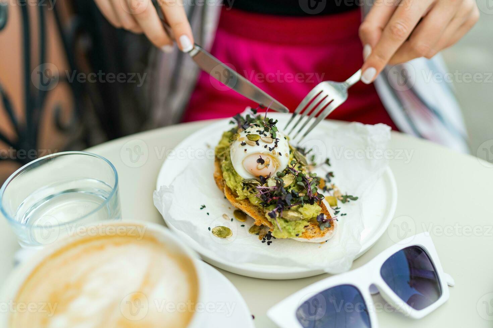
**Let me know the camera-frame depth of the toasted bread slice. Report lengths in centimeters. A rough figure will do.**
45

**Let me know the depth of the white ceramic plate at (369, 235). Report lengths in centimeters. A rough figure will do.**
44

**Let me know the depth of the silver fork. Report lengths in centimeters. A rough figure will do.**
53

